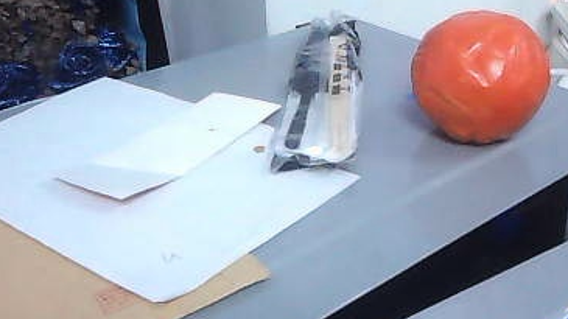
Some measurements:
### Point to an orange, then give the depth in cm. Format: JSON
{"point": [481, 73], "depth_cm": 37.2}

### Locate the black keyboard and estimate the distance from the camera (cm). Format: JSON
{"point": null, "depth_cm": null}

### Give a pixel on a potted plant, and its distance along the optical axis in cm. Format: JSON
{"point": null, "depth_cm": null}

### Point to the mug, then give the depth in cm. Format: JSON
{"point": null, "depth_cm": null}

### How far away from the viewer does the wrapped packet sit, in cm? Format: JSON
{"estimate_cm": 45.5}

